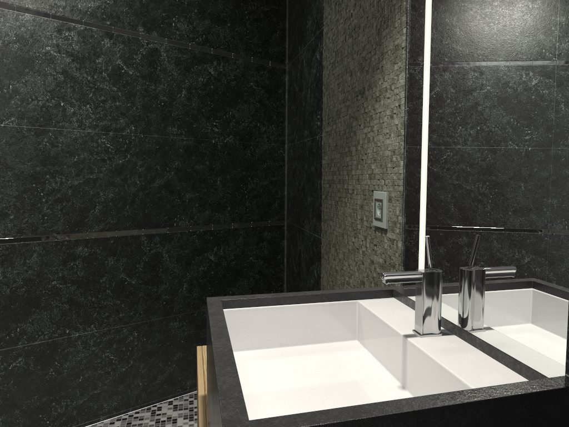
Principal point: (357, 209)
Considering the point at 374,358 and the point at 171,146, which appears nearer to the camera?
the point at 374,358

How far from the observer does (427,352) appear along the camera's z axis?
107 cm

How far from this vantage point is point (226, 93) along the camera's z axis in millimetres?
3179

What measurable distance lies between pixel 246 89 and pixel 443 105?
232 centimetres

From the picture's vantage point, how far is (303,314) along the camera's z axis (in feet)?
4.78

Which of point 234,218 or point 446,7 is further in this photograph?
point 234,218

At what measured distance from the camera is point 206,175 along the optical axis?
10.2 feet

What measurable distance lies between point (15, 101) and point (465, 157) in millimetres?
2315

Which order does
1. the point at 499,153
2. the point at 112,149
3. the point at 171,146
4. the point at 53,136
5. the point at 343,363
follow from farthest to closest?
the point at 171,146
the point at 112,149
the point at 53,136
the point at 343,363
the point at 499,153

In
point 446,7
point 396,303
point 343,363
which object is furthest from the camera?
point 396,303

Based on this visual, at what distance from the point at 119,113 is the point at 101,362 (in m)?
1.40

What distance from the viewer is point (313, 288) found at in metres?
2.79

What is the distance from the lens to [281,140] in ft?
11.5

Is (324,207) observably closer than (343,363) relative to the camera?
No

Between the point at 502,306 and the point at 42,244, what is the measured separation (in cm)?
242

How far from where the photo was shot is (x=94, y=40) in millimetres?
2602

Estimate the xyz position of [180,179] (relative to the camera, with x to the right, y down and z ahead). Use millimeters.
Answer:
(-1087, -188, 2991)

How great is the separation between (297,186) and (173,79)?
0.99 metres

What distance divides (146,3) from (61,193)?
117 centimetres

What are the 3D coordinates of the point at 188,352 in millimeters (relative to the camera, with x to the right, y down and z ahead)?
(-1080, 910, 3095)

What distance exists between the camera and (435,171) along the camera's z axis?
1.29 meters

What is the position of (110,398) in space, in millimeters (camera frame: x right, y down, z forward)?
(-1412, 1079, 2772)

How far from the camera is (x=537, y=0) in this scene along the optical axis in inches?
35.6
